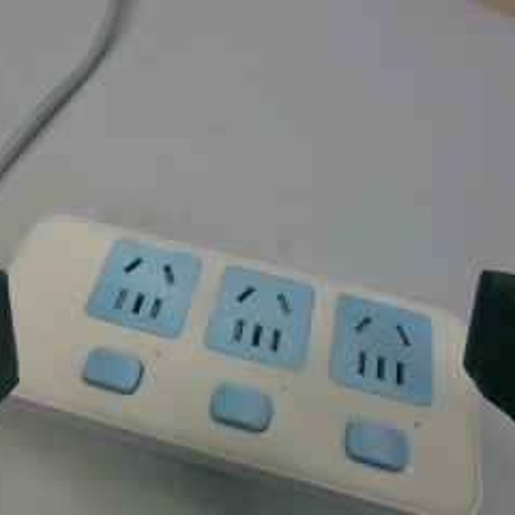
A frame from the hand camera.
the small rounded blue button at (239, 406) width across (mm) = 12
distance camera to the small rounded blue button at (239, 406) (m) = 0.145
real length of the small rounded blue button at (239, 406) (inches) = 0.7
